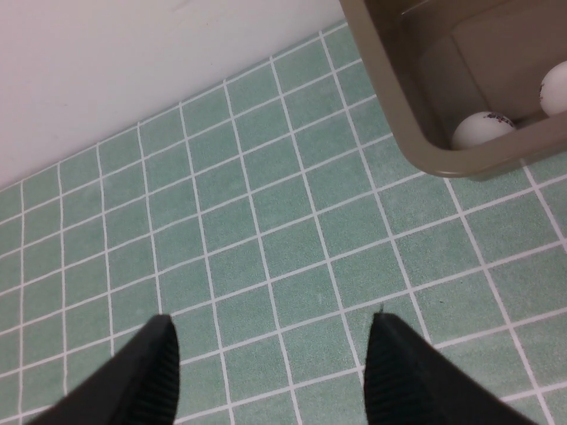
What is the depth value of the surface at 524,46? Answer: 38.8cm
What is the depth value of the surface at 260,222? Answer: 41.8cm
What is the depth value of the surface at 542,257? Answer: 33.2cm
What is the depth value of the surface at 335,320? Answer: 36.5cm
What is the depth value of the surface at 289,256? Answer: 39.7cm
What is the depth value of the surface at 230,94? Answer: 48.0cm
